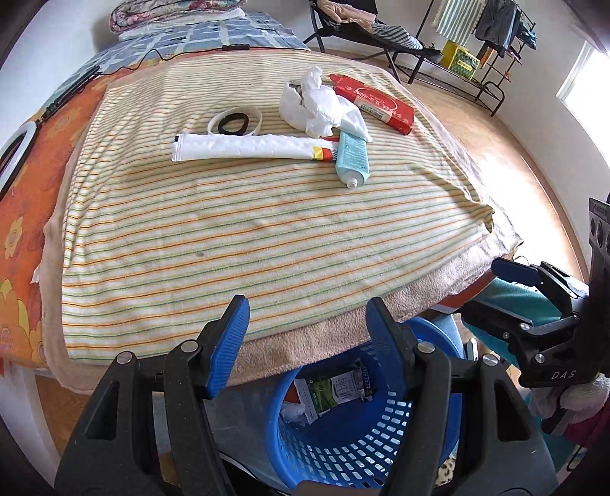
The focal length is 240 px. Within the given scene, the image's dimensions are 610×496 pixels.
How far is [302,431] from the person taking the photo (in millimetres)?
324

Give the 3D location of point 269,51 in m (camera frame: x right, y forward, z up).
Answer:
(-0.076, 0.373, 0.399)

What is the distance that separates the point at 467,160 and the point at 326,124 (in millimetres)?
319

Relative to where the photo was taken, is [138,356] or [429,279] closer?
[138,356]

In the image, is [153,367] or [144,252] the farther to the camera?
[144,252]

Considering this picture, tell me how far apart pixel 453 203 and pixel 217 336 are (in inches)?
12.28

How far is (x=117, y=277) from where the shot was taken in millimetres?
142

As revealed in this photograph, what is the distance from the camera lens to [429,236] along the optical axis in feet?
0.744

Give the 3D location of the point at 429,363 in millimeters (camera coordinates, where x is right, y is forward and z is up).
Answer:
(41, 63, -41)

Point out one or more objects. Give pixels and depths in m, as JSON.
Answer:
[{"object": "striped towel", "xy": [236, 237], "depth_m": 0.183}]

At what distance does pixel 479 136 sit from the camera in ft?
4.128

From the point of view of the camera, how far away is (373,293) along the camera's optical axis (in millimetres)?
182

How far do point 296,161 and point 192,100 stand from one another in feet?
0.611

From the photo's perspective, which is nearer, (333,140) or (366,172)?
(366,172)

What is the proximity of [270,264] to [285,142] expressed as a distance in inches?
4.82

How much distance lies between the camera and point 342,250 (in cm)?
19.7

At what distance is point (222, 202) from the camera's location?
0.191m

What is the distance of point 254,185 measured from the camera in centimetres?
20.6
